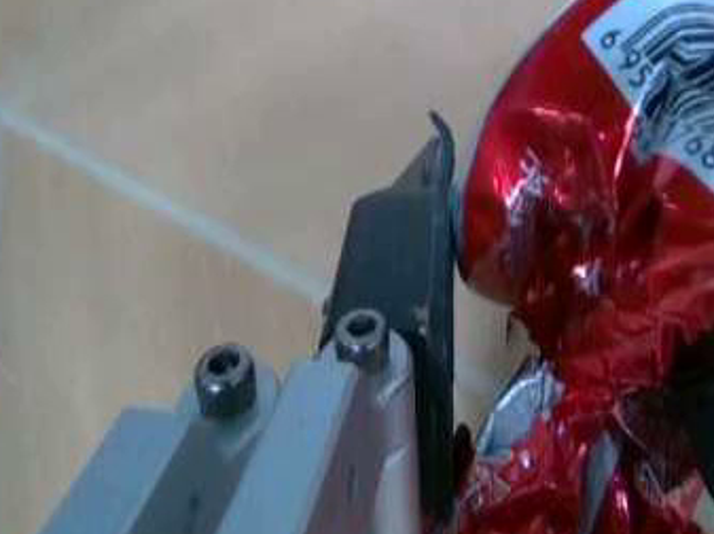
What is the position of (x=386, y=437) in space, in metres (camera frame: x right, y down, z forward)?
(0.004, 0.016, 0.089)

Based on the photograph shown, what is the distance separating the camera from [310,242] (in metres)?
0.180

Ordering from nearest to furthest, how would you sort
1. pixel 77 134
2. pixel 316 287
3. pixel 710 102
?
pixel 710 102, pixel 316 287, pixel 77 134

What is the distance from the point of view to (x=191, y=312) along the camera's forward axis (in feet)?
0.619

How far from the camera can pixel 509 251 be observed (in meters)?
0.107

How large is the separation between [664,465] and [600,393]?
13 millimetres

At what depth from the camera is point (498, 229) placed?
0.107m

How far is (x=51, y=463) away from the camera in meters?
0.192

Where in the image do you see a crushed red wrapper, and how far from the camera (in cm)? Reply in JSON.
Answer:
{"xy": [647, 200], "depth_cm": 9.9}

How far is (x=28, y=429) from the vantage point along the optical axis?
0.653 ft

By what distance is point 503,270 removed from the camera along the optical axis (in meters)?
0.108

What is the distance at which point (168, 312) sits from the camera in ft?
0.629

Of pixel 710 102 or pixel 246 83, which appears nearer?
pixel 710 102

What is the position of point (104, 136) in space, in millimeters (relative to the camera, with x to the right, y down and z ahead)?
(-76, -31, 224)

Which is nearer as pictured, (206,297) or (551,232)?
(551,232)

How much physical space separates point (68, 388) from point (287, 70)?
8.6 centimetres

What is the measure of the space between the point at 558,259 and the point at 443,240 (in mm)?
18

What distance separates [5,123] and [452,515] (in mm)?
203
